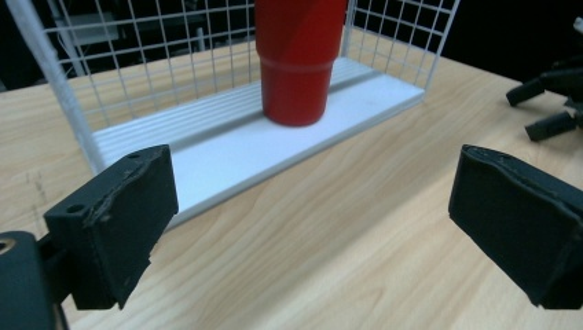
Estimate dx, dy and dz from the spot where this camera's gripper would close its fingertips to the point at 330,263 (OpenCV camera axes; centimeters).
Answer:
(1.8, 6.9, 10.3)

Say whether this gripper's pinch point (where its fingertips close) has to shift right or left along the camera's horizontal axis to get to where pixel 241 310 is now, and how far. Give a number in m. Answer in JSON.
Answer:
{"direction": "left", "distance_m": 0.042}

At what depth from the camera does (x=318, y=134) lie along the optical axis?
1.040ft

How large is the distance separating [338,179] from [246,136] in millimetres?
103

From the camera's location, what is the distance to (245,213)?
246mm

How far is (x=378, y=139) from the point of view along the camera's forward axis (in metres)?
0.339

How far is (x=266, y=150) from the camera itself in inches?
11.48

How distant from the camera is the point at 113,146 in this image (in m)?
0.289

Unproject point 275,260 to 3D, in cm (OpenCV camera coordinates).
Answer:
(-1.2, 6.8, 21.4)

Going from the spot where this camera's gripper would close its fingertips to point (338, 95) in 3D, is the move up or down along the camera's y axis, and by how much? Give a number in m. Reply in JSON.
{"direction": "up", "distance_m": 0.093}

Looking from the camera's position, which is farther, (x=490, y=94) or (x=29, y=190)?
(x=490, y=94)

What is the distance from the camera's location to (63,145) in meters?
0.308

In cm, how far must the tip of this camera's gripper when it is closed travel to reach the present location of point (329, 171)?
18.3

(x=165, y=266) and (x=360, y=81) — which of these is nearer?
(x=165, y=266)

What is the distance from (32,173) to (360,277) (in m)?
0.303

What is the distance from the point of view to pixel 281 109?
31.1 cm

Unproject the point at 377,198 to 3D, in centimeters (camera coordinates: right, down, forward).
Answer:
(7.7, 3.0, 26.7)

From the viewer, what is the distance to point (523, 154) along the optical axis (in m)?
0.334

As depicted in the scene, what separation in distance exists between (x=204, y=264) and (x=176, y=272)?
0.061 ft

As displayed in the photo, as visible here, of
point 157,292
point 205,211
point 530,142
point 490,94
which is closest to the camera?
point 157,292

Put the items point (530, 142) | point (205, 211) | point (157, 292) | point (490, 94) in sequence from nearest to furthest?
point (157, 292) → point (205, 211) → point (530, 142) → point (490, 94)

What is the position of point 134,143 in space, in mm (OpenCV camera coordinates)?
(-154, -21, 291)

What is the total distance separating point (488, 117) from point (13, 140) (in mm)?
563

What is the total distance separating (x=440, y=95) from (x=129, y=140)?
1.364 feet

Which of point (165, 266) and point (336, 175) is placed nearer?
point (165, 266)

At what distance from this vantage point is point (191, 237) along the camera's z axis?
0.227 m

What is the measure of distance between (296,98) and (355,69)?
204 mm
